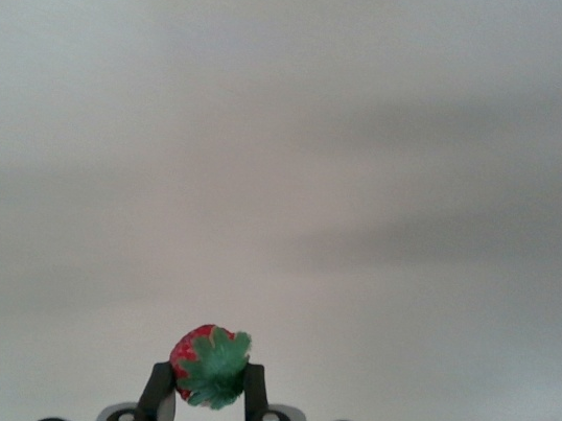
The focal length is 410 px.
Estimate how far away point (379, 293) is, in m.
0.348
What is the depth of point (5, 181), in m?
0.320
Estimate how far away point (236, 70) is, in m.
0.278
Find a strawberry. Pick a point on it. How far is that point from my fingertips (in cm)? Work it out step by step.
Where the fingertips would meet: at (211, 388), depth ~ 16.4 cm
Strawberry: at (210, 356), depth ~ 15.0 cm
Forward = object depth - fingertip depth = 15.0 - 16.4 = -1.4 cm
Right of the fingertips ~ 0.1 cm
Down from the fingertips ~ -1.7 cm
Distance = sqrt(forward**2 + right**2 + down**2) = sqrt((-1.4)**2 + 0.1**2 + (-1.7)**2) = 2.2 cm
